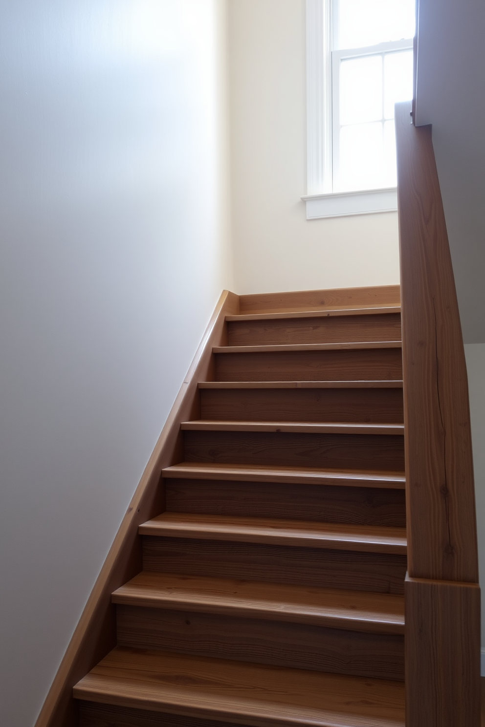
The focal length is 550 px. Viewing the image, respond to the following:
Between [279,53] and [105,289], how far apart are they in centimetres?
251

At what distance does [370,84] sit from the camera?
11.4 ft

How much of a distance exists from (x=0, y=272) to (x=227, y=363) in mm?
1516

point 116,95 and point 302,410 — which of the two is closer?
point 116,95

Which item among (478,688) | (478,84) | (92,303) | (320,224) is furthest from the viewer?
(320,224)

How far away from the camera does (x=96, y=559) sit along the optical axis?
1559mm

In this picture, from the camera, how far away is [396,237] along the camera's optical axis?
311cm

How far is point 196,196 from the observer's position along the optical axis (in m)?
2.65

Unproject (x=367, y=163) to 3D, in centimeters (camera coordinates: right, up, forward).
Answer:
(79, 125, 345)

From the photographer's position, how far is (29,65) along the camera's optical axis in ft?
4.28

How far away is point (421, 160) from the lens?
39.1 inches

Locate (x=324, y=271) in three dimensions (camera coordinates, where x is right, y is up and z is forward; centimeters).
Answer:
(49, 54, 327)

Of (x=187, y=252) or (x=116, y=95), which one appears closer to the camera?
(x=116, y=95)

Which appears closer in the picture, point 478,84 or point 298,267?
point 478,84

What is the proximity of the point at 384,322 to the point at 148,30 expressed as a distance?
156 cm

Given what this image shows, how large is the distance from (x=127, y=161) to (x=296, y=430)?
110 centimetres

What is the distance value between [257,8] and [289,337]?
7.24 feet

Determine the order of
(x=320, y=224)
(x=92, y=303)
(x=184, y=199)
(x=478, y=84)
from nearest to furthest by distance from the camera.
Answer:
(x=478, y=84), (x=92, y=303), (x=184, y=199), (x=320, y=224)

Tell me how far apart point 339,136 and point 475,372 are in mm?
1796

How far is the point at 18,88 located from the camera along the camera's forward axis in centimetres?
126

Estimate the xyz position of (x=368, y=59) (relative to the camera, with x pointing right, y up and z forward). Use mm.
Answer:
(797, 1924, 3479)

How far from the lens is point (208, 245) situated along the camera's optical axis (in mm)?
2842

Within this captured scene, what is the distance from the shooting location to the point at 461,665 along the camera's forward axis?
767 mm
